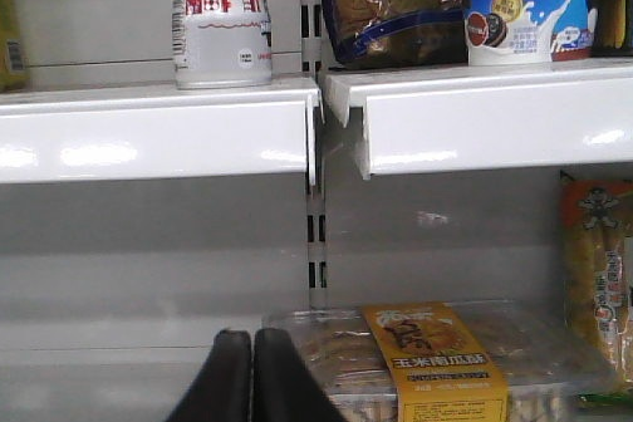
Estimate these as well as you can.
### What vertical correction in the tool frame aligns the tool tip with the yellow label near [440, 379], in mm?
185mm down

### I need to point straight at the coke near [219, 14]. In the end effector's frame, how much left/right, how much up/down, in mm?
14mm to the left and 55mm up

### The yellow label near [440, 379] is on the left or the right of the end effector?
Right

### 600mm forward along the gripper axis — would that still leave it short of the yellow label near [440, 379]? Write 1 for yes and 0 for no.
0

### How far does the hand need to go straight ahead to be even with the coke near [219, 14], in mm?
226mm

